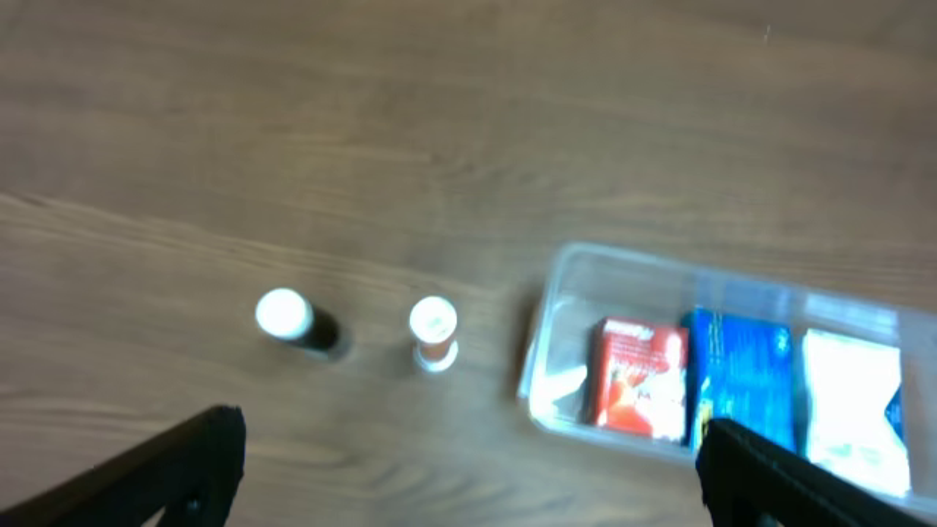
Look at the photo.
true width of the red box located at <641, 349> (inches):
2.8
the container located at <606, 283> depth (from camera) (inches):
17.3
